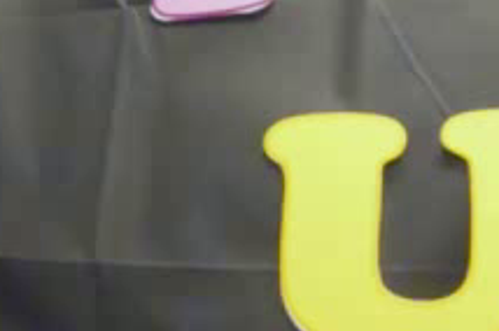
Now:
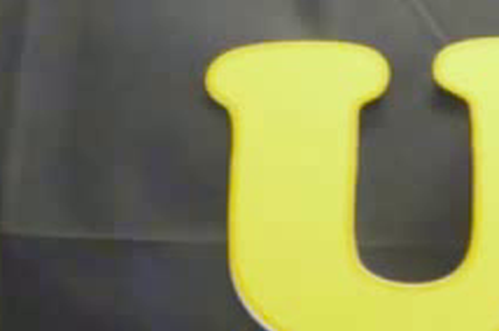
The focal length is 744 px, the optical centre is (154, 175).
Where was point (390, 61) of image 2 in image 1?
[408, 129]
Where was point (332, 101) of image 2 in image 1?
[362, 160]
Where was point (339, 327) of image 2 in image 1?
out of view
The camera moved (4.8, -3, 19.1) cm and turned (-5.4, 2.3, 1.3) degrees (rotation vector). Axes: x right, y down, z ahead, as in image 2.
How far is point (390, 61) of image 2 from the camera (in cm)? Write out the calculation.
Same point in image 1: (408, 129)
Lens distortion: too large to triangulate
Estimated depth ≈ 68.5 cm
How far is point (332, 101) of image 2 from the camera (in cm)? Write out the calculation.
Same point in image 1: (362, 160)
Lens distortion: too large to triangulate
Estimated depth ≈ 69.0 cm
